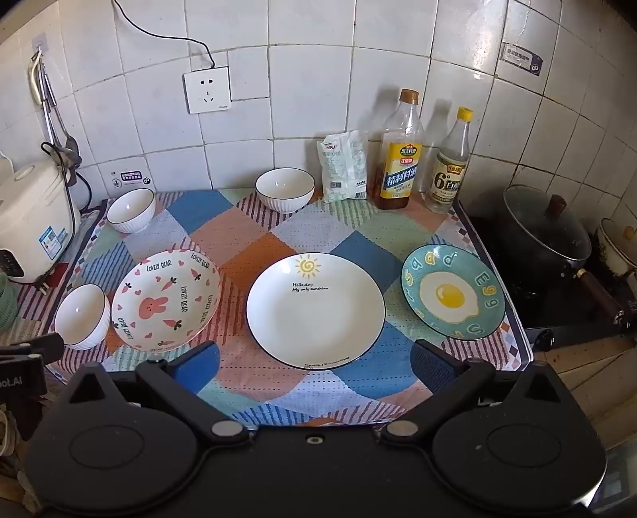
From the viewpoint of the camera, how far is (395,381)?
15.51 inches

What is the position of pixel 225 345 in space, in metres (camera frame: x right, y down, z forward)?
(-0.132, 0.104, 0.421)

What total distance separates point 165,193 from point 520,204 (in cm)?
82.9

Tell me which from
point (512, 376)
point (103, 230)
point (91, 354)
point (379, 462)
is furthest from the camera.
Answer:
point (103, 230)

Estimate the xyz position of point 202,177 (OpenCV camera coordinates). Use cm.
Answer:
(-26.0, -22.8, 63.6)

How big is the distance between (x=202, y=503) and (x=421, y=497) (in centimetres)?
3.7

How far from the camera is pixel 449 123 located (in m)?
0.54

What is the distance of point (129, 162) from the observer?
57.7 centimetres

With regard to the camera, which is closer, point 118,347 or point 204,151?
point 118,347

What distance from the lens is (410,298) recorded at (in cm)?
45.9

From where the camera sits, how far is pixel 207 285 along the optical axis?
1.551ft

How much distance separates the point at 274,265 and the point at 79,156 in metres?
0.55

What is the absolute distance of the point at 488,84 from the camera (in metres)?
0.45

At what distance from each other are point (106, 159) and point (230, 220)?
382mm

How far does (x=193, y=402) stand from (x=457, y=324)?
0.46 metres

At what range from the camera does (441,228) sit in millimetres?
602

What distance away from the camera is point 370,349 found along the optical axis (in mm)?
423

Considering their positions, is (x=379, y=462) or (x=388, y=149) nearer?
(x=379, y=462)

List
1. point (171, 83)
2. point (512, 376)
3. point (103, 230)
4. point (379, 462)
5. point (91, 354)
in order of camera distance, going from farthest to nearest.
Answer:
point (103, 230) → point (171, 83) → point (91, 354) → point (512, 376) → point (379, 462)

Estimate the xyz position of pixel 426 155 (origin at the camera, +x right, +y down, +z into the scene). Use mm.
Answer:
(256, -272, 605)

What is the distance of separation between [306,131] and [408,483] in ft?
2.04

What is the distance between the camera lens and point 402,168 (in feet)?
1.81

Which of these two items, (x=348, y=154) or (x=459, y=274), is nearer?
(x=459, y=274)
